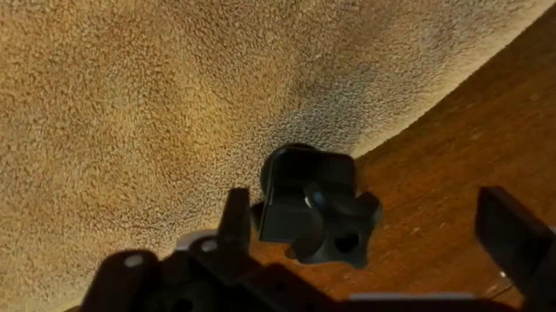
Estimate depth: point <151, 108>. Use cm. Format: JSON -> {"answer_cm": 25}
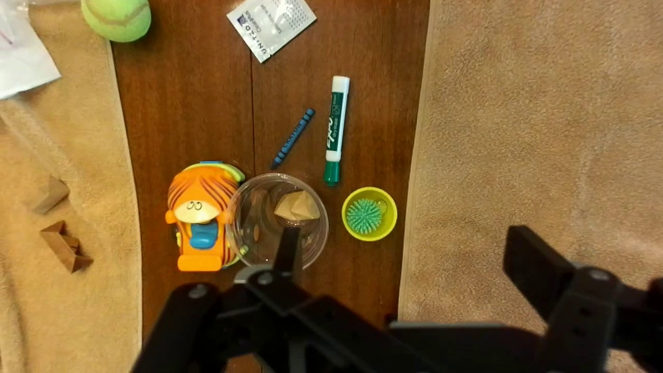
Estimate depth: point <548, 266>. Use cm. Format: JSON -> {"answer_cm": 13}
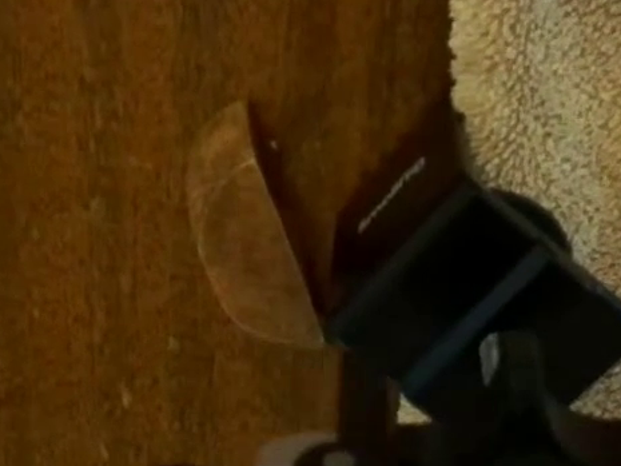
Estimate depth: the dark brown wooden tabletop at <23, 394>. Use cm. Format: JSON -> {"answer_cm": 30}
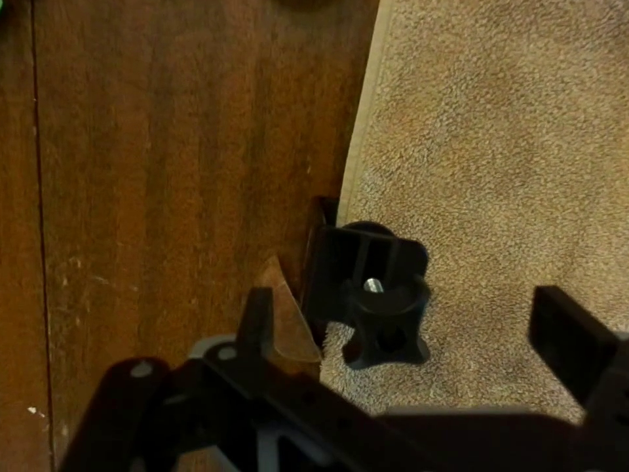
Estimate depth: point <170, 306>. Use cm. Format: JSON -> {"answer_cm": 29}
